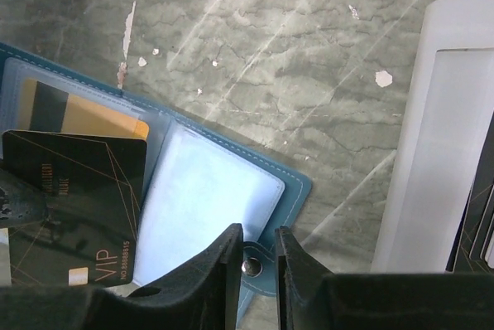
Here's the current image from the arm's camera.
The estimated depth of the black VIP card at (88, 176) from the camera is 15 centimeters.
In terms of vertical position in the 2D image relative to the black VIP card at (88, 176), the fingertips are further down.
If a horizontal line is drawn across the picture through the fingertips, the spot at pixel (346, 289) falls below it.
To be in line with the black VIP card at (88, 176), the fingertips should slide 8 centimeters left.
